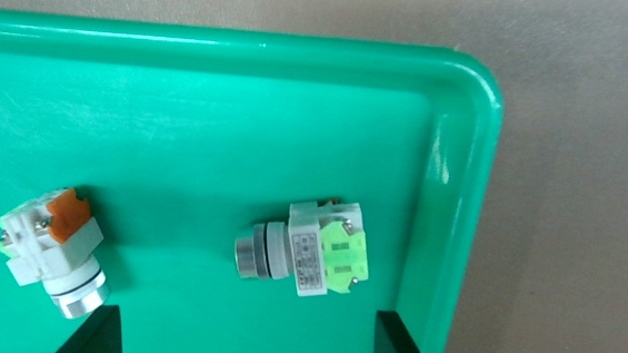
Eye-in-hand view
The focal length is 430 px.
Which way and how far, on each of its three axes, should the hand travel to reach the green tray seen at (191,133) (cm)?
=> left by 3.2 cm, up by 7.7 cm, forward by 5.8 cm
